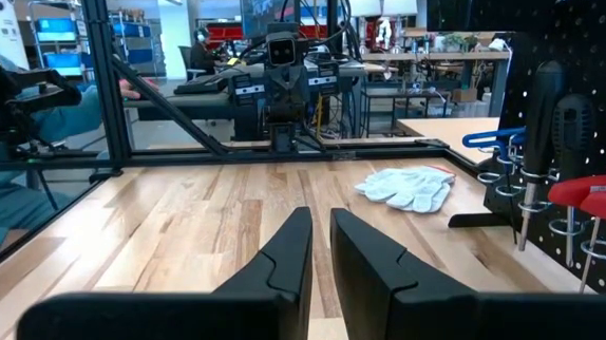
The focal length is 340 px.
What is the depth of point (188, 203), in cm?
57.7
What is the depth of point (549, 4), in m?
0.34
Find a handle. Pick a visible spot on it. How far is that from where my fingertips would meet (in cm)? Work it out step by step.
Where the fingertips would meet: pixel (322, 223), depth ≈ 10.9 cm
Handle: pixel (549, 78), depth ≈ 30.7 cm
Forward = object depth - fingertip depth = 30.7 - 10.9 = 19.8 cm
Right of the fingertips ≈ 22.6 cm
Down from the fingertips ≈ -9.7 cm
Straight-line distance = √(forward² + right² + down²) = √(19.8² + 22.6² + (-9.7)²) = 31.6 cm
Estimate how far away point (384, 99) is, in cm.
298.9
